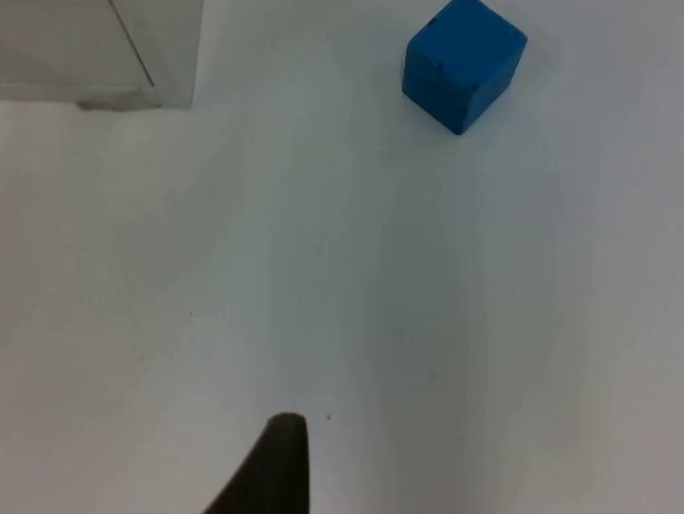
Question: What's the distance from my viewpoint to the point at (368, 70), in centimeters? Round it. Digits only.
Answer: 45

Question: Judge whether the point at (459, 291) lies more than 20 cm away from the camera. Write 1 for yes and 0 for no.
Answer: 1

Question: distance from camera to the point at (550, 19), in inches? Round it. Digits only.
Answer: 18

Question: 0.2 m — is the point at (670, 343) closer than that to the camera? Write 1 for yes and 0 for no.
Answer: 0

